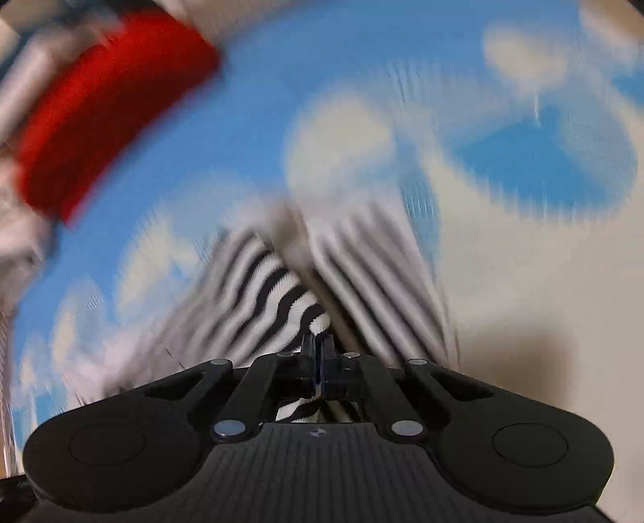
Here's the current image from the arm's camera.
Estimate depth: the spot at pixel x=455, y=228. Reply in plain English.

In camera coordinates, the spot at pixel x=455, y=228 has a depth of 22.8 centimetres.

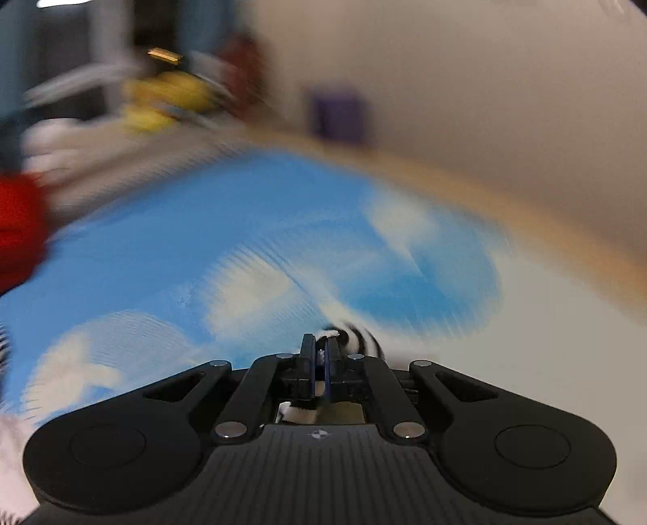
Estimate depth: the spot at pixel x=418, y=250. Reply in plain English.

In camera coordinates, the spot at pixel x=418, y=250 has a depth of 44.2 centimetres.

